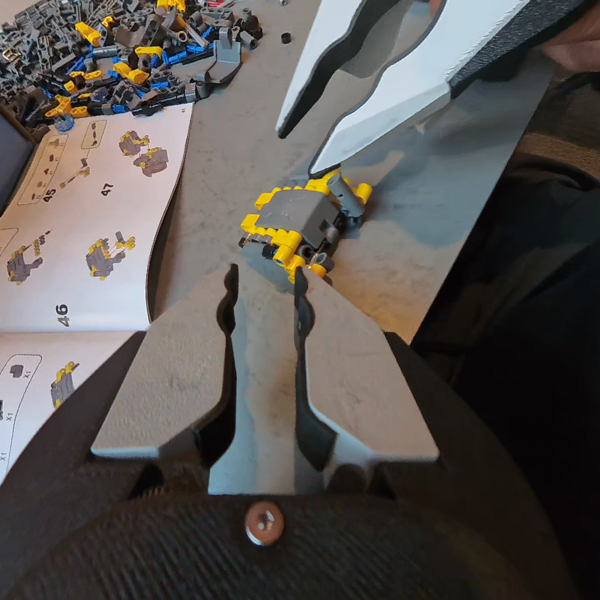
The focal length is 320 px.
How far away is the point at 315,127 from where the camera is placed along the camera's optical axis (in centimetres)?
21.4

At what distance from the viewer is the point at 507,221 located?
28.5 centimetres

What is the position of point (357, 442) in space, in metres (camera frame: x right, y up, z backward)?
(0.011, -0.029, -0.067)

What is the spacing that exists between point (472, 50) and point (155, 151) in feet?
0.627

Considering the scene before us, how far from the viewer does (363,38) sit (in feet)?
0.487

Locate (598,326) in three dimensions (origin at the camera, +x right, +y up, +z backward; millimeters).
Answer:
(135, -12, -163)

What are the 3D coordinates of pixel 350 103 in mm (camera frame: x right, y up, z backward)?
(32, 132, -219)

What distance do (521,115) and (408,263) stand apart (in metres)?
0.118

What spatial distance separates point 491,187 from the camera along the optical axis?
184 mm

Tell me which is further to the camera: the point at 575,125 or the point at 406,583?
the point at 575,125

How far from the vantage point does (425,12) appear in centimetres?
24.7

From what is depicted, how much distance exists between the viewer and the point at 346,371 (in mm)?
83

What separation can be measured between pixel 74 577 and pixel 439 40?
0.181 metres

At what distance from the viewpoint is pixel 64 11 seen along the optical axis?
11.38 inches

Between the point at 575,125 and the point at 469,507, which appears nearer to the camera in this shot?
the point at 469,507

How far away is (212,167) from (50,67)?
0.214m

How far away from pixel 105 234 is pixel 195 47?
0.613ft

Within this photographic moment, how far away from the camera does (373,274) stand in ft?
0.559

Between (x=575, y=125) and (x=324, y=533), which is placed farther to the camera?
(x=575, y=125)

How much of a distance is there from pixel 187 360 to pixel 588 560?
164 mm

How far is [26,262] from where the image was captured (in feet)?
0.569
